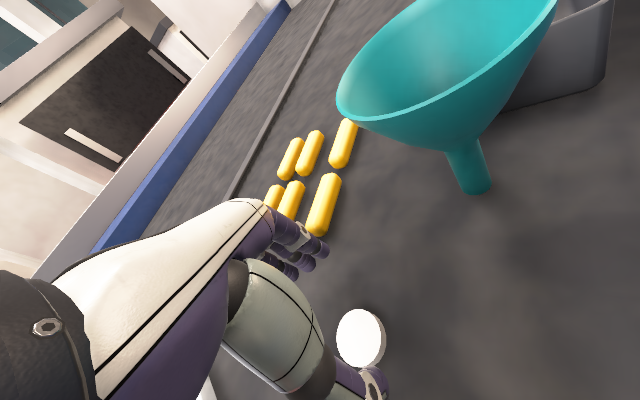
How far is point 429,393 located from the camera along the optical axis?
135mm

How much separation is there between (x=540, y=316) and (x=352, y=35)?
58.2 cm

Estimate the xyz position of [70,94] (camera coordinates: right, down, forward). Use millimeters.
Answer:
(-1865, -789, 1795)

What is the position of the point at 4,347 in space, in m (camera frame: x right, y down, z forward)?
(-0.041, 0.019, 0.031)

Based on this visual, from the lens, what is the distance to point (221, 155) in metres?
0.678

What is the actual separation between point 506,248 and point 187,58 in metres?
4.500

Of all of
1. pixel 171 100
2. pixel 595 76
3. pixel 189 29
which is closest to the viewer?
pixel 595 76

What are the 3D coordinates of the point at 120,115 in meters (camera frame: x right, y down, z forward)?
(-1.665, -0.705, 2.005)

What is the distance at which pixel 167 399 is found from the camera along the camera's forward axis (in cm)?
4.9

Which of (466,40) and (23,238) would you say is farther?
(23,238)

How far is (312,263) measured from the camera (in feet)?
0.646

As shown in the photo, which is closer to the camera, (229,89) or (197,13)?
(229,89)

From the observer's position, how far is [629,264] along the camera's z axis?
115mm

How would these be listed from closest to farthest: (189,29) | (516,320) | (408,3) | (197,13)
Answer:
(516,320) < (408,3) < (197,13) < (189,29)

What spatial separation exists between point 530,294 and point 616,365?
3.6 cm

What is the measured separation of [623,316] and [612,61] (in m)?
0.174

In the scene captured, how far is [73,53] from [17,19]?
6.648ft

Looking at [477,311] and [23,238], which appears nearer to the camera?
[477,311]

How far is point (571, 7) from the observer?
0.206 meters

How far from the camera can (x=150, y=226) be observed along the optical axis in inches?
29.96

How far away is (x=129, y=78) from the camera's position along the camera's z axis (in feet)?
6.807

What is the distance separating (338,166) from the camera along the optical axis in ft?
0.942

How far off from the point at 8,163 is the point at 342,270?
5.490 metres
